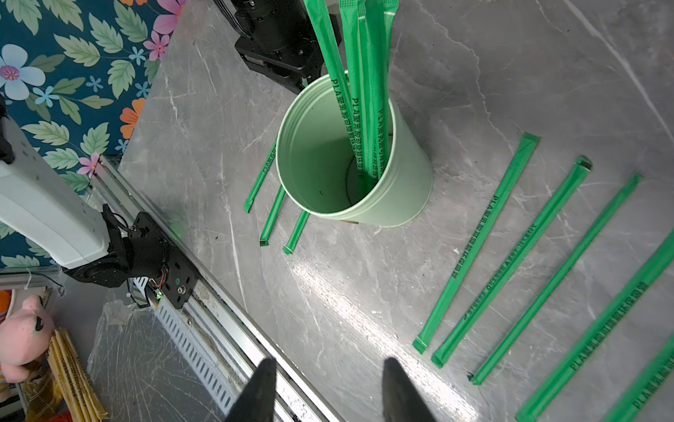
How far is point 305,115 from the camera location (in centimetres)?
25.5

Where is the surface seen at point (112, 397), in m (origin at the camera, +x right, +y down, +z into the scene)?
(-0.431, 0.332, 0.547)

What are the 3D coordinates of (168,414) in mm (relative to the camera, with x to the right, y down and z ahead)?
(-279, 313, 479)

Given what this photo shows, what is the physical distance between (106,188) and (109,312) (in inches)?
9.87

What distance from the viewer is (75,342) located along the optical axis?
2.030 ft

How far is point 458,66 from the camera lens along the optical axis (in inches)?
13.48

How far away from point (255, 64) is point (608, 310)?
1.289ft

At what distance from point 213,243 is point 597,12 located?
536mm

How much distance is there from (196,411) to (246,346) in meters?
0.141

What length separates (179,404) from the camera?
1.543 feet

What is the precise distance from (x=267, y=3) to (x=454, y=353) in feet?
1.167

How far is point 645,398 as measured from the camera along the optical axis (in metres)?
0.256

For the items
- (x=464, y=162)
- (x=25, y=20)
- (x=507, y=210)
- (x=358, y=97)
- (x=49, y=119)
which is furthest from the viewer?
(x=49, y=119)

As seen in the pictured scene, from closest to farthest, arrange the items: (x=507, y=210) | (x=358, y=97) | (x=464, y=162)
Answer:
(x=358, y=97)
(x=507, y=210)
(x=464, y=162)

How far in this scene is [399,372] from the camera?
87mm

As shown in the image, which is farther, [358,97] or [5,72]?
[5,72]

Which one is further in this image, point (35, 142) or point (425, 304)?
point (35, 142)

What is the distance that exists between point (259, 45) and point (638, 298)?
391 millimetres

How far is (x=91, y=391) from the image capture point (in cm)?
56.8

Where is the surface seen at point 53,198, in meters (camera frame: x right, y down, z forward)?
(-0.295, -0.013, 0.290)

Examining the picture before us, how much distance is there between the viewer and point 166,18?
619mm

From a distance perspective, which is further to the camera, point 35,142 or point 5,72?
point 35,142

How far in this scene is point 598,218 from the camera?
10.98 inches
